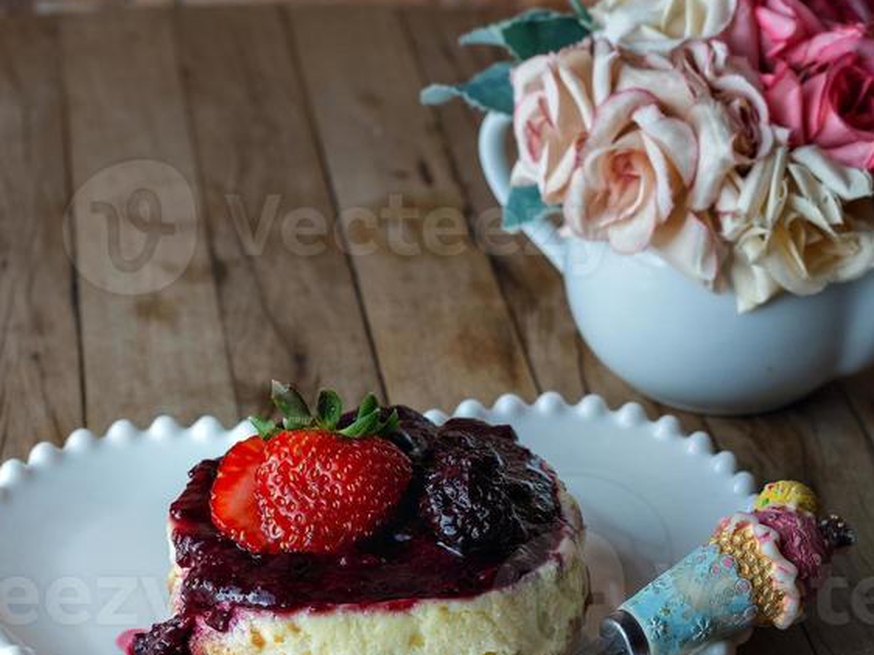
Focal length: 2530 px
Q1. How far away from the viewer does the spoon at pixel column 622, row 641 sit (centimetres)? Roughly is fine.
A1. Approx. 57 centimetres.

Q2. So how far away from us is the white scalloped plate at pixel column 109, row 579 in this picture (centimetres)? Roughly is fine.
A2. Approx. 60 centimetres.

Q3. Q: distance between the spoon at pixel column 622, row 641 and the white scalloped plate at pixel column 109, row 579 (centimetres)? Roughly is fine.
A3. Approx. 13 centimetres.

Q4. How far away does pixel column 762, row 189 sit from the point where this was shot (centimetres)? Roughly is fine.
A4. Approx. 63 centimetres.

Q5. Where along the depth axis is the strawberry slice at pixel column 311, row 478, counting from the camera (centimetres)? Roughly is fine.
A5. Approx. 56 centimetres.

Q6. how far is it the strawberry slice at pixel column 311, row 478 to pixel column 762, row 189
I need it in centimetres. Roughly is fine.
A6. Approx. 15 centimetres.

